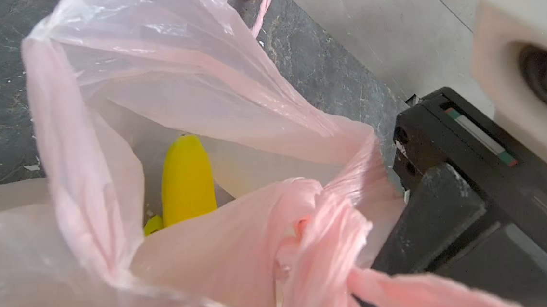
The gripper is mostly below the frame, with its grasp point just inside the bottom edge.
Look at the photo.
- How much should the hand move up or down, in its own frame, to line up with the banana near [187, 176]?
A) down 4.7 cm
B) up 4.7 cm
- A
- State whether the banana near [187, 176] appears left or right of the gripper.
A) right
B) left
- B
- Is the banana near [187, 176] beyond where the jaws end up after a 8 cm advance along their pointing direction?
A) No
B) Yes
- B
